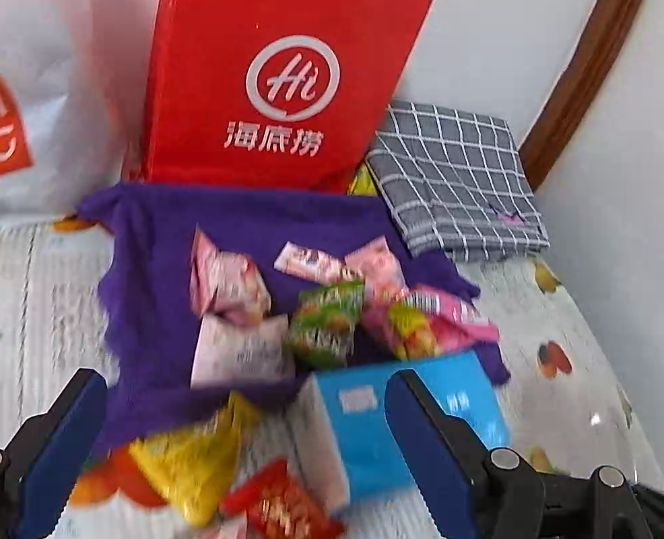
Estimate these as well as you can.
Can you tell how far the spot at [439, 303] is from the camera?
About 13.2 inches.
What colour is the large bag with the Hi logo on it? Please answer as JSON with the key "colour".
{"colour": "red"}
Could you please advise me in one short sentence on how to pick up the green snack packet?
Grip it gently by its sealed edge so that the contents aren't crushed.
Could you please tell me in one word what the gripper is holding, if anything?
Nothing
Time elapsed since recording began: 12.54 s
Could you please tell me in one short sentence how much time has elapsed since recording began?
12.54 seconds have elapsed since recording began.
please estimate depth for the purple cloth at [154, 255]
About 13.1 inches.
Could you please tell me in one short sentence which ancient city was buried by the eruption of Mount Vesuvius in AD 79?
Pompeii was buried by that eruption.
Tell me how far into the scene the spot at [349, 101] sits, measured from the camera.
About 14.6 inches.
